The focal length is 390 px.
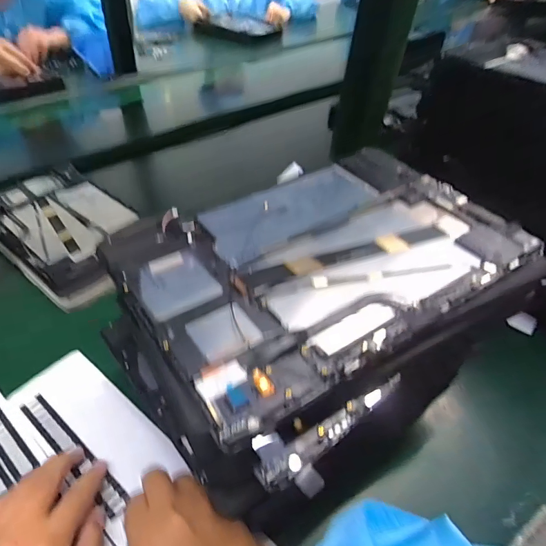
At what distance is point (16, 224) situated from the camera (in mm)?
463

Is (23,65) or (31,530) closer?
(31,530)

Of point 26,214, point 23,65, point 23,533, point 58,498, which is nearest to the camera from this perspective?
point 23,533

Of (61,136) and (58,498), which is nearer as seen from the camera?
(58,498)

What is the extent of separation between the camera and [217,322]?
19.5cm

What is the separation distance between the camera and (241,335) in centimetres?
18.9

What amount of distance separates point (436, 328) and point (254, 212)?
0.134 meters

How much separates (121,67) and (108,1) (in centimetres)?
12.2

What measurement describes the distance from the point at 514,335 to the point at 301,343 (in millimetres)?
313

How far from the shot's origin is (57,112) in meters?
1.078

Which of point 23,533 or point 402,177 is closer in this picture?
point 23,533

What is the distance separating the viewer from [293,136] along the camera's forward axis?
75.4cm

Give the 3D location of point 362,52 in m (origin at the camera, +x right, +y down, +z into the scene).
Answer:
(0.089, -0.229, 0.450)

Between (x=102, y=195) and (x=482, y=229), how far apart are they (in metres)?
0.460

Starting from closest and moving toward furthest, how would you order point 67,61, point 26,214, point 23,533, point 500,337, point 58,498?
point 23,533, point 58,498, point 500,337, point 26,214, point 67,61

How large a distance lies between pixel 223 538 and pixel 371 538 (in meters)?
0.080

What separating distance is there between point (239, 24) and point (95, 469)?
1.320 m

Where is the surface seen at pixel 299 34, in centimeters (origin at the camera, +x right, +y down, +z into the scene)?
(7.9, -86.4, 154.2)

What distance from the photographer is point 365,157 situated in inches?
13.29

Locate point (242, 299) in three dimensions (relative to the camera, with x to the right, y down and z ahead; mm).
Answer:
(-18, 15, 207)

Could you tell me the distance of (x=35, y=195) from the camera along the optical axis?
0.519 m

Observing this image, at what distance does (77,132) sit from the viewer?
3.663ft

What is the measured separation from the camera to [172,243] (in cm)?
23.3
